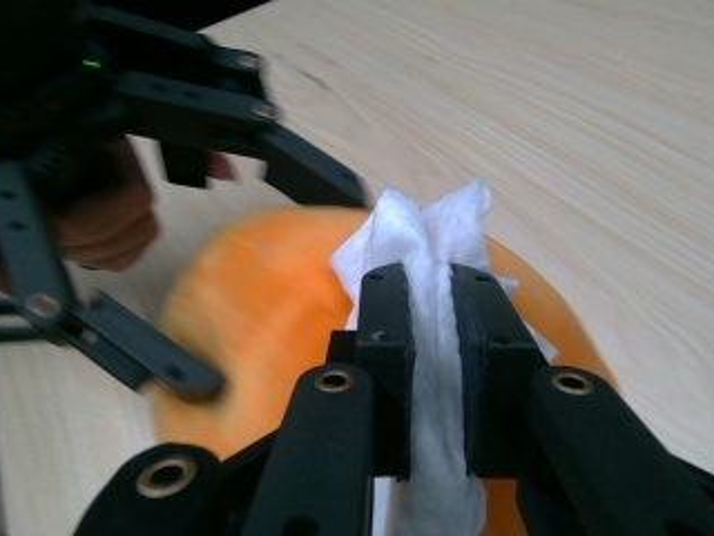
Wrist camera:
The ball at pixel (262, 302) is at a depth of 4 inches.
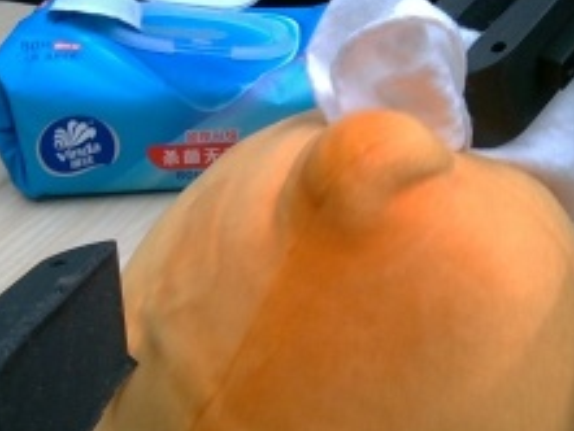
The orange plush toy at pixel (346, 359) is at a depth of 3 inches.
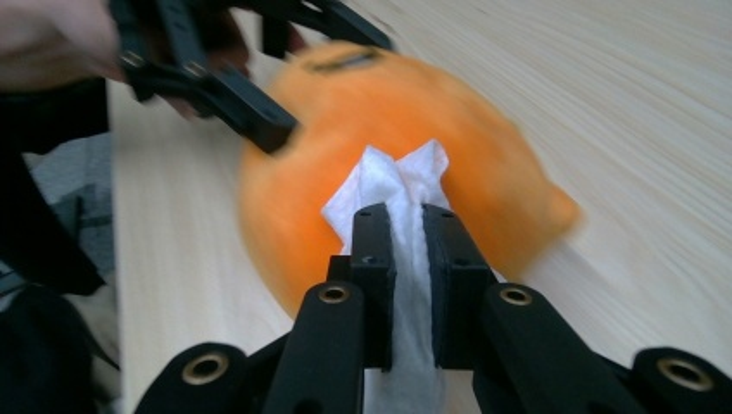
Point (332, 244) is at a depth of 4 inches.
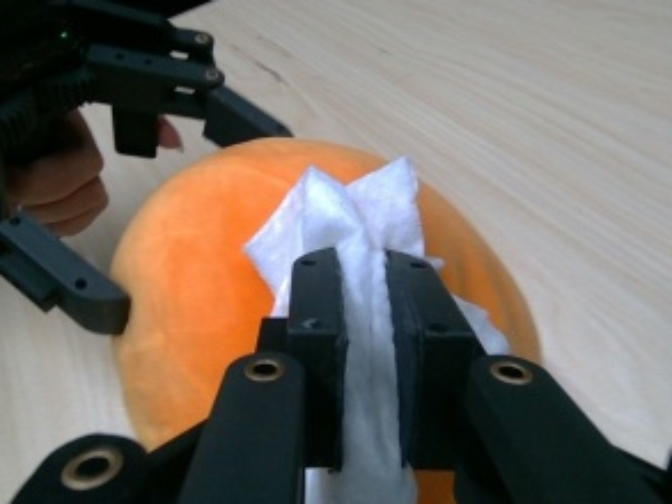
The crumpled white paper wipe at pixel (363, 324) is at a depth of 3 inches.
